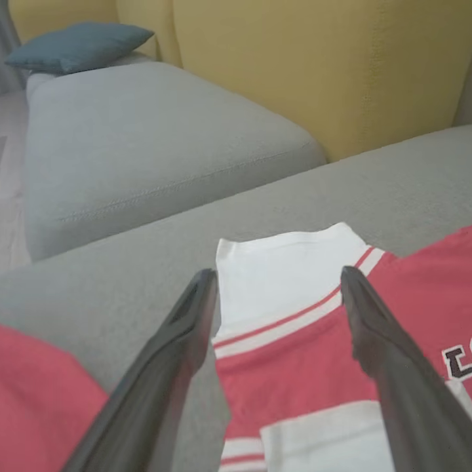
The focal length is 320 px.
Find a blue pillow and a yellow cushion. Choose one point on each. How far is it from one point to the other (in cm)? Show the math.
Blue pillow: pixel (80, 48), depth ≈ 124.8 cm
Yellow cushion: pixel (353, 64), depth ≈ 57.0 cm
Gap across the image ≈ 104.4 cm
Depth gap = 124.8 - 57.0 = 67.8 cm
Total distance = √(gap across the image² + depth gap²) = √(104.4² + 67.8²) = 124.5 cm
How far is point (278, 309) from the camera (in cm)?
24.9
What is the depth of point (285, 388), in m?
0.201
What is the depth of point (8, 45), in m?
2.544
